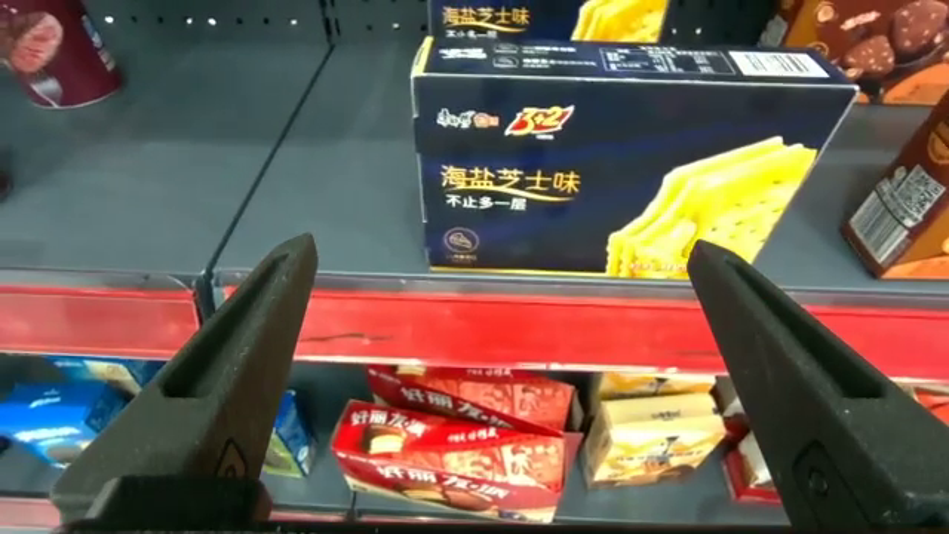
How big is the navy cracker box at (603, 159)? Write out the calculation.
Real size ≈ 15.2 cm
Opposite edges: (418, 153), (810, 167)
Size in the image = √((810 − 418)² + (167 − 153)²) = 392 px
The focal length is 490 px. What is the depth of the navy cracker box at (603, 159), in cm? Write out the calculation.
Distance = focal length × real size / size in the image = 490 × 15.2 / 392 = 19.0 cm
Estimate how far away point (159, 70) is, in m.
0.385
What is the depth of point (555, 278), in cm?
23.4
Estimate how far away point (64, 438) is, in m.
0.489
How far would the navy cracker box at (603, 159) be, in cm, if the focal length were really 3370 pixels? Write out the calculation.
Distance = focal length × real size / size in the image = 3370 × 15.2 / 392 = 130.7 cm
